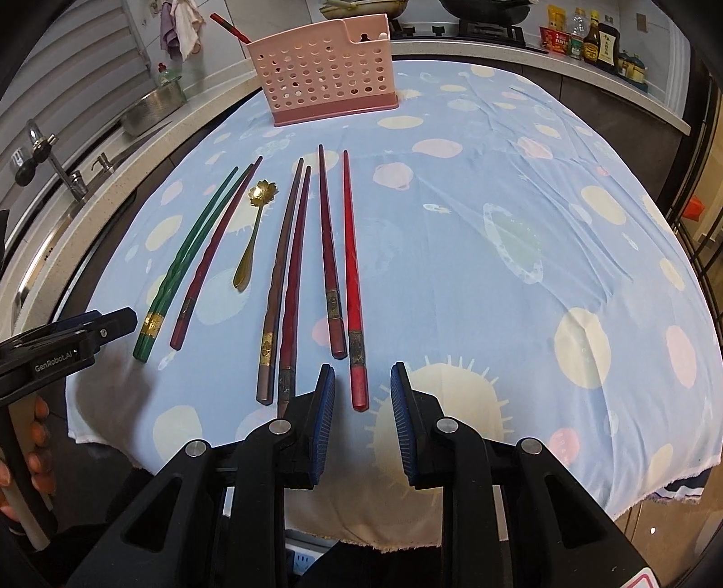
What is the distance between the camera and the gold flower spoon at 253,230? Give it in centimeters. 21.4 cm.
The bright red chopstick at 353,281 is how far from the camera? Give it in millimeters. 165 mm.
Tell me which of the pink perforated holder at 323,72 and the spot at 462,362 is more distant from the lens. The pink perforated holder at 323,72.
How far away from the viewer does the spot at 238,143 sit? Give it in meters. 0.343 m.
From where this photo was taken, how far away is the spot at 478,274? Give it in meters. 0.154 m.
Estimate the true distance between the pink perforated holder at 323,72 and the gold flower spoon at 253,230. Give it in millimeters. 249 mm.
